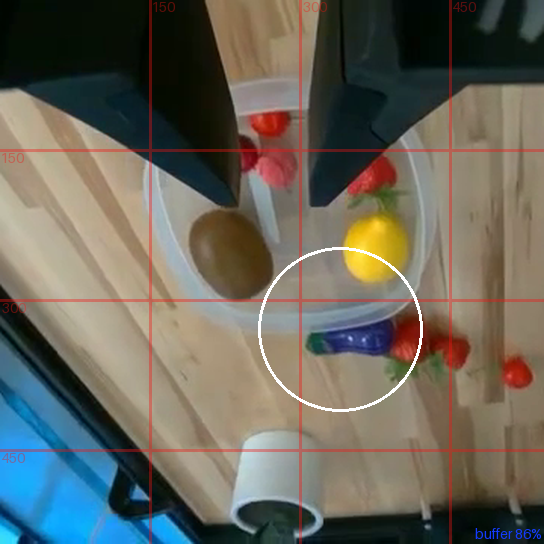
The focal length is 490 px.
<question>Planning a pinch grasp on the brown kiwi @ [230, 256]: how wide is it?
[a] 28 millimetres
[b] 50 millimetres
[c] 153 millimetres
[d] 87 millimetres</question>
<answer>[b] 50 millimetres</answer>
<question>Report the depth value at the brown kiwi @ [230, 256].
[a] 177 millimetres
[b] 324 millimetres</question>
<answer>[b] 324 millimetres</answer>
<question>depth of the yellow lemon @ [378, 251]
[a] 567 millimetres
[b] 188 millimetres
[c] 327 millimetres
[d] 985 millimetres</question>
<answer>[c] 327 millimetres</answer>
